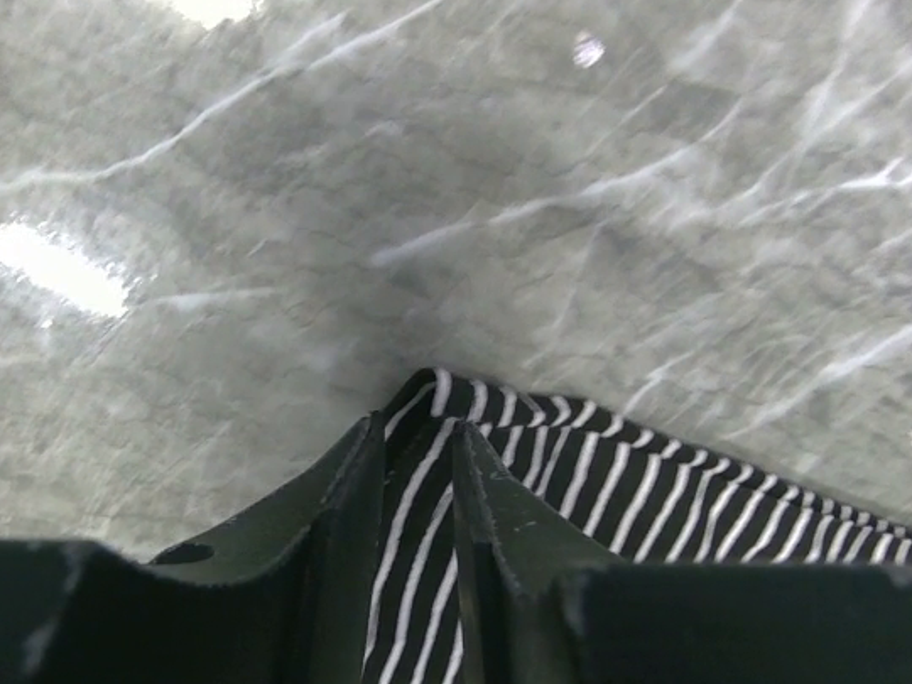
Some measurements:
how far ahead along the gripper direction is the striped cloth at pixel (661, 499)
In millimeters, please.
12
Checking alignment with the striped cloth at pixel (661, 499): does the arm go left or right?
right
